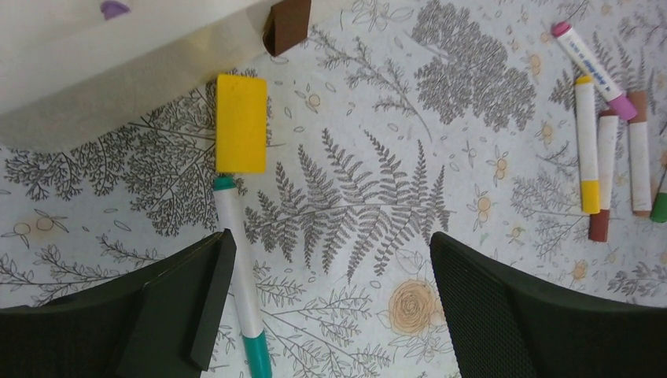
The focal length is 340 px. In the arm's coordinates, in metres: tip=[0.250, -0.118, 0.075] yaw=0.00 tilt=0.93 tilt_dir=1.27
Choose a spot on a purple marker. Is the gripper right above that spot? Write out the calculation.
Purple marker: pixel (568, 38)
Going straight down, the gripper lands at: (291, 222)
Offset right in the image ≈ 0.238 m
Offset up in the image ≈ 0.151 m
Image right, in the arm's axes = (cos(yaw), sin(yaw)) = (cos(0.00), sin(0.00)) = (1.000, 0.000)
Image up, in the arm's axes = (-sin(yaw), cos(yaw)) = (0.000, 1.000)
Move = offset right · image right + offset up · image up = 0.238 · (1.000, 0.000) + 0.151 · (0.000, 1.000) = (0.238, 0.151) m
Goal = tip + move = (0.250, -0.118) + (0.238, 0.151) = (0.488, 0.033) m
Distance to move = √(0.238² + 0.151²) = 0.282 m
Lined up (within 0.02 m)? 0.282 ≥ 0.02, so no
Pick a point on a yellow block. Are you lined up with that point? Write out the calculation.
Yellow block: pixel (241, 90)
Going straight down, the gripper lands at: (291, 222)
Offset right in the image ≈ -0.033 m
Offset up in the image ≈ 0.071 m
Image right, in the arm's axes = (cos(yaw), sin(yaw)) = (cos(0.00), sin(0.00)) = (1.000, 0.000)
Image up, in the arm's axes = (-sin(yaw), cos(yaw)) = (0.000, 1.000)
Move = offset right · image right + offset up · image up = -0.033 · (1.000, 0.000) + 0.071 · (0.000, 1.000) = (-0.033, 0.071) m
Goal = tip + move = (0.250, -0.118) + (-0.033, 0.071) = (0.217, -0.047) m
Distance to move = √((-0.033)² + 0.071²) = 0.078 m
Lined up (within 0.02 m)? 0.078 ≥ 0.02, so no
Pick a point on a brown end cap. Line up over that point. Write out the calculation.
Brown end cap: pixel (598, 228)
Going straight down, the gripper lands at: (291, 222)
Offset right in the image ≈ 0.287 m
Offset up in the image ≈ -0.013 m
Image right, in the arm's axes = (cos(yaw), sin(yaw)) = (cos(0.00), sin(0.00)) = (1.000, 0.000)
Image up, in the arm's axes = (-sin(yaw), cos(yaw)) = (0.000, 1.000)
Move = offset right · image right + offset up · image up = 0.287 · (1.000, 0.000) + (-0.013) · (0.000, 1.000) = (0.287, -0.013) m
Goal = tip + move = (0.250, -0.118) + (0.287, -0.013) = (0.537, -0.131) m
Distance to move = √(0.287² + (-0.013)²) = 0.287 m
Lined up before the move (within 0.02 m)? 0.287 ≥ 0.02, so no
